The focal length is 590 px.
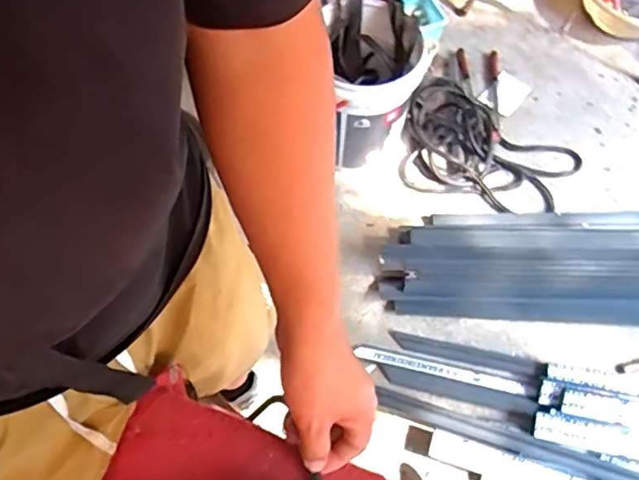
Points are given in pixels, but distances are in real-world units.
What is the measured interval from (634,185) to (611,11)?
0.653 metres

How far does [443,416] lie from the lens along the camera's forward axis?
4.485 ft

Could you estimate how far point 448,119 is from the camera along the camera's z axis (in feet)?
5.795

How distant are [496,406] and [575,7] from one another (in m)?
1.486

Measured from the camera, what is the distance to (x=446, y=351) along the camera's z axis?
4.850ft

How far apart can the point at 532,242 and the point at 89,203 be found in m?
1.438

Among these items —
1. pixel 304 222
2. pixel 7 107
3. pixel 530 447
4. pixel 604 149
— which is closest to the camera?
pixel 7 107

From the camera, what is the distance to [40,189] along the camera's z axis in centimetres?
28.1

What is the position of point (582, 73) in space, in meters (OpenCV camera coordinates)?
(0.860, -0.543, 1.925)

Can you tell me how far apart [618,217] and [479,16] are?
2.806 ft

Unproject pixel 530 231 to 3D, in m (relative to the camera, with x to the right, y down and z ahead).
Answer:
(0.573, -0.022, 1.596)

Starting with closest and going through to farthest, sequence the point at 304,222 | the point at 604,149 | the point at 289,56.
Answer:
the point at 289,56, the point at 304,222, the point at 604,149

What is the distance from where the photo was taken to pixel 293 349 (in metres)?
0.477

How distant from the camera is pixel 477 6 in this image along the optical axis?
6.742 feet

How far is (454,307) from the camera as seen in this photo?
4.856ft

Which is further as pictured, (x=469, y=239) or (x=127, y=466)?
(x=469, y=239)

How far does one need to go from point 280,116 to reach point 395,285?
1.166 m

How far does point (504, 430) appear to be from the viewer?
1.350 m

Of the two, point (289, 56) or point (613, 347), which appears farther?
point (613, 347)

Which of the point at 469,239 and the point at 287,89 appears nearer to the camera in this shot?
the point at 287,89

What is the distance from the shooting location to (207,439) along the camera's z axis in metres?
0.563

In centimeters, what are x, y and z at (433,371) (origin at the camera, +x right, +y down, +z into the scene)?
(28.1, 32.3, 144.4)

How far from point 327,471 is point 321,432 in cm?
6.7
